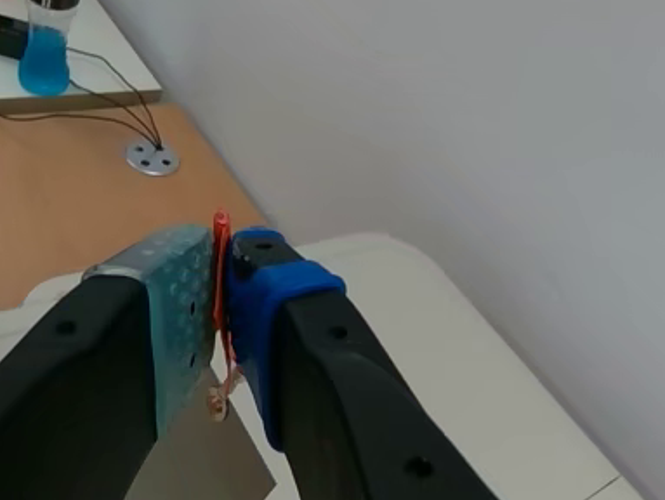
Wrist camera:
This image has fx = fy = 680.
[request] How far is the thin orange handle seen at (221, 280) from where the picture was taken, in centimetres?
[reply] Its depth is about 12.7 cm.
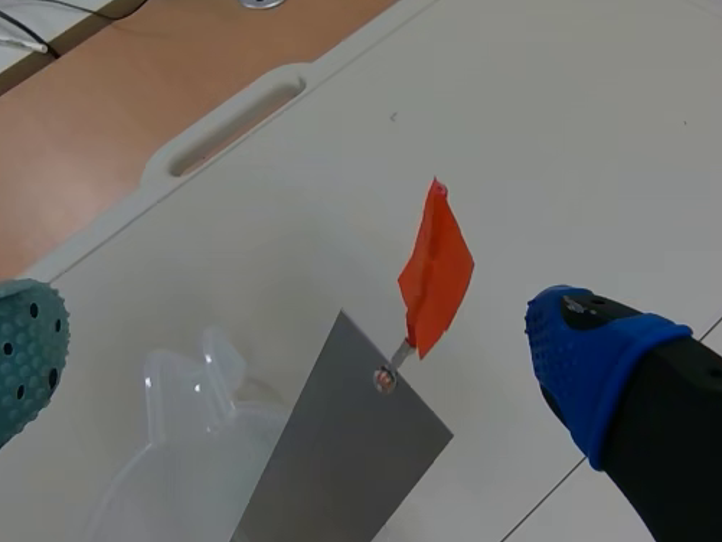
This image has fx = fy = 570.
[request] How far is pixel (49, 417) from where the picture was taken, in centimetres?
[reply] Its depth is about 27.7 cm.
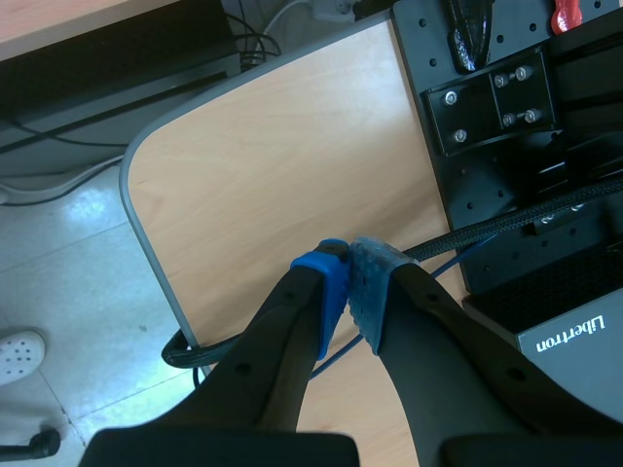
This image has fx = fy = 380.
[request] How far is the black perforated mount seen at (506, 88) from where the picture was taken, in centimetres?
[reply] Its depth is about 28.2 cm.
